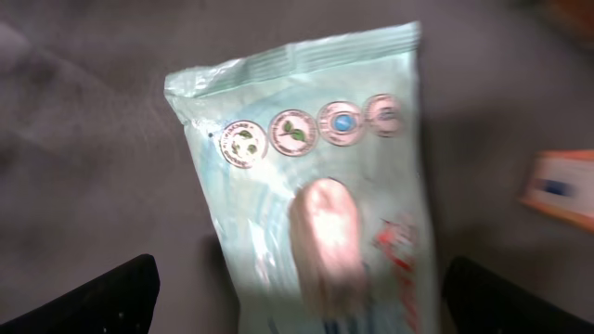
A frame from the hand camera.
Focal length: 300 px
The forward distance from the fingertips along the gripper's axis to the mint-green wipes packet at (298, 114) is 4cm.
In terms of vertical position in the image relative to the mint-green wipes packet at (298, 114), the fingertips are further down.
